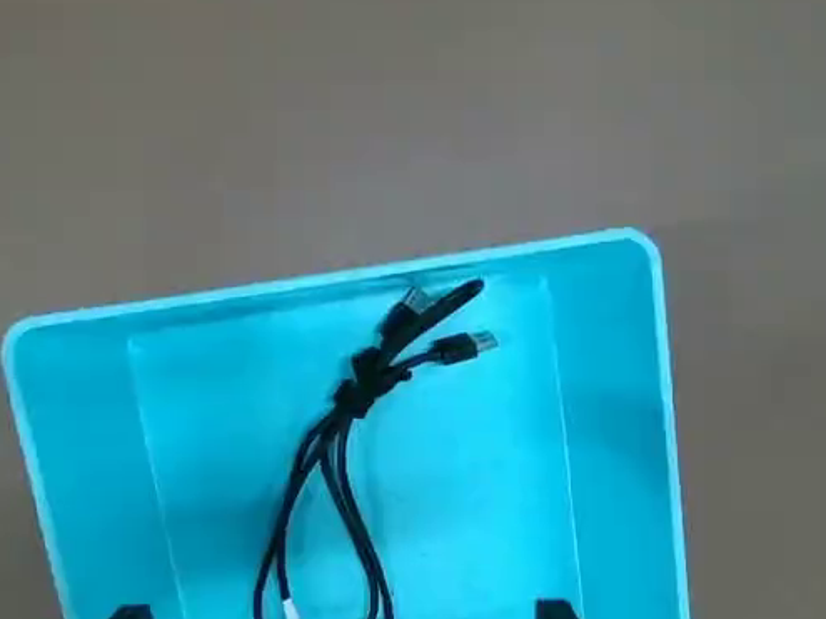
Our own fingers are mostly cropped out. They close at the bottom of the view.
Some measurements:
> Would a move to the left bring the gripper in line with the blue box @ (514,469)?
no
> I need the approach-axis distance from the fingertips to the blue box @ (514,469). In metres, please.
0.193 metres
